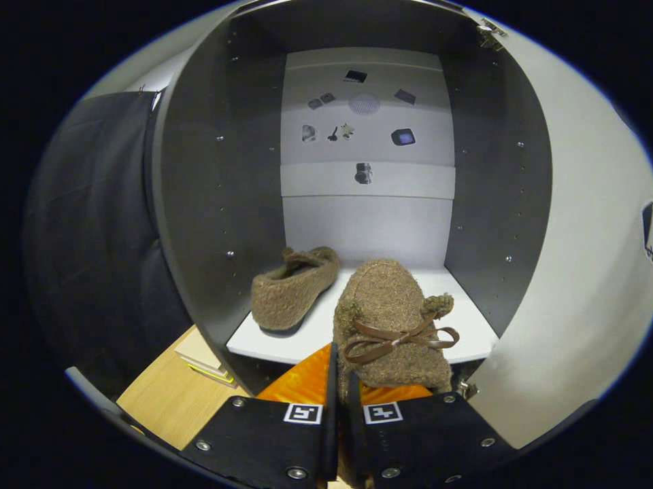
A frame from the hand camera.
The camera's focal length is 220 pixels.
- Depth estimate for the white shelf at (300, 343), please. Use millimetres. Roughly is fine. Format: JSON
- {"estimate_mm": 227}
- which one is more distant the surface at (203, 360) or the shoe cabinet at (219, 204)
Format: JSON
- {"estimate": "surface at (203, 360)"}
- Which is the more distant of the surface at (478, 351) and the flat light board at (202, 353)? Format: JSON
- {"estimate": "flat light board at (202, 353)"}
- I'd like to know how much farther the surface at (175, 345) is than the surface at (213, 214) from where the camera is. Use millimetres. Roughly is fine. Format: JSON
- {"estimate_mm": 309}
